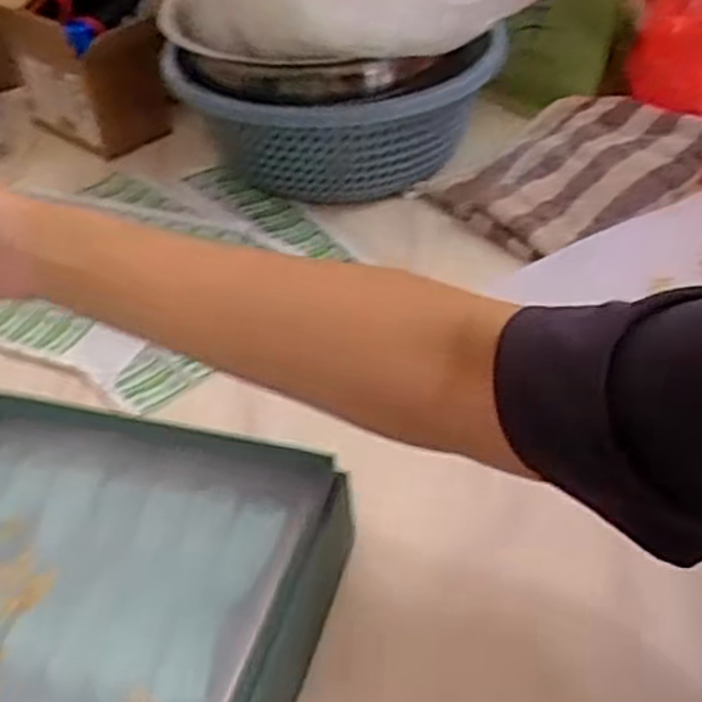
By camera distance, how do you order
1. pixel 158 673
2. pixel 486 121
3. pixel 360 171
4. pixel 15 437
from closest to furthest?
pixel 158 673, pixel 15 437, pixel 360 171, pixel 486 121

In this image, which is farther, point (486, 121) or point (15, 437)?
point (486, 121)

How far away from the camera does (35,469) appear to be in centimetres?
50.1

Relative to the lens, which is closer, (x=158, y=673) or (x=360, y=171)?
(x=158, y=673)

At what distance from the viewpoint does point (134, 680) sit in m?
0.404

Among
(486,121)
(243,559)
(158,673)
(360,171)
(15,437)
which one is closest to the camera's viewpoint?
(158,673)

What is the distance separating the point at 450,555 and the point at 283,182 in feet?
1.315

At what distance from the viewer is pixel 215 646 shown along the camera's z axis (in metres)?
0.414

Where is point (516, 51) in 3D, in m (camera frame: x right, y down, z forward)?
(0.177, -0.321, 0.928)

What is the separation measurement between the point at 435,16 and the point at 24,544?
0.442 m

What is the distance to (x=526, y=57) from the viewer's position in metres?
0.932

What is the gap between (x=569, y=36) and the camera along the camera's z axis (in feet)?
3.021

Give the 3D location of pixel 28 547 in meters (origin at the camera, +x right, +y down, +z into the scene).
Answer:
(-0.167, 0.102, 0.461)

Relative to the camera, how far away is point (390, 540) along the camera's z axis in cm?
53.2

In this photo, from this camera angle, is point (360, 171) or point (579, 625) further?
point (360, 171)

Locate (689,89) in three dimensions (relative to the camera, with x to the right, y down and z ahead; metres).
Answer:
(0.323, -0.250, 0.826)

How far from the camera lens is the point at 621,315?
34.7cm

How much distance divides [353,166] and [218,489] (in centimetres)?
38.3

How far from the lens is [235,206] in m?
0.819

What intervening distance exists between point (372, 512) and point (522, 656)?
0.120 meters

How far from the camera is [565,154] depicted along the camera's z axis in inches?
31.61

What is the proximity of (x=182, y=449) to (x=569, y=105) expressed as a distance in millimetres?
571

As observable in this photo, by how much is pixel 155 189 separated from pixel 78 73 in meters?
0.153
